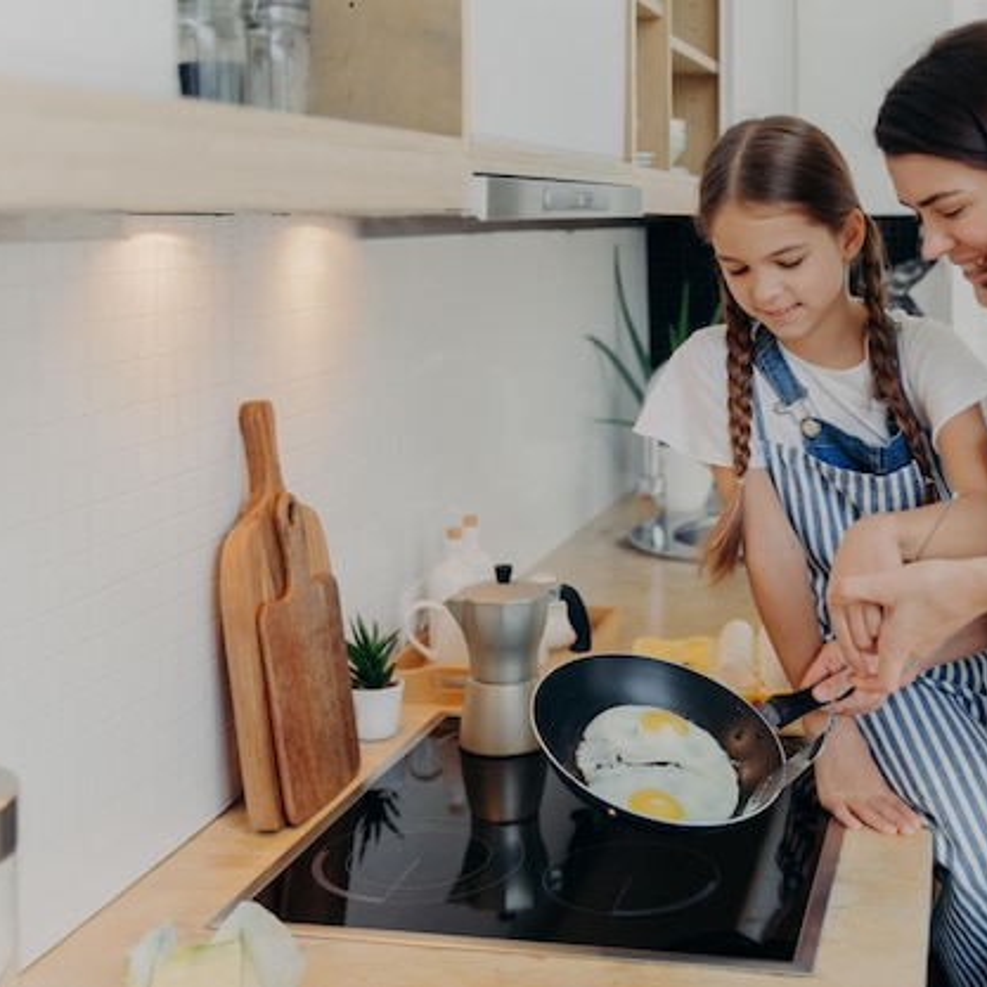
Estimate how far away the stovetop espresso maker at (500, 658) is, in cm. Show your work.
Opposite edges: (501, 581), (492, 757)
Physical size ≈ 19.3 cm
Apparent size = √((501 − 492)² + (757 − 581)²) = 176 px
Focal length ≈ 1550 px
Distance = focal length × physical size / apparent size = 1550 × 19.3 / 176 = 170.0 cm
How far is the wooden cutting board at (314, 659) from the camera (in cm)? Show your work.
Opposite edges: (283, 494), (324, 804)
Physical size ≈ 30.5 cm
Apparent size = √((324 − 283)² + (804 − 494)²) = 313 px
Distance = focal length × physical size / apparent size = 1550 × 30.5 / 313 = 151.0 cm
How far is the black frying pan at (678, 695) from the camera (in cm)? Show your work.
Opposite edges: (539, 680), (781, 796)
Physical size ≈ 27.7 cm
Apparent size = √((781 − 539)² + (796 − 680)²) = 268 px
Distance = focal length × physical size / apparent size = 1550 × 27.7 / 268 = 160.2 cm
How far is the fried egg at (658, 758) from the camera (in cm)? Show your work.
Opposite edges: (578, 742), (740, 795)
Physical size ≈ 16.9 cm
Apparent size = √((740 − 578)² + (795 − 742)²) = 170 px
Distance = focal length × physical size / apparent size = 1550 × 16.9 / 170 = 154.1 cm
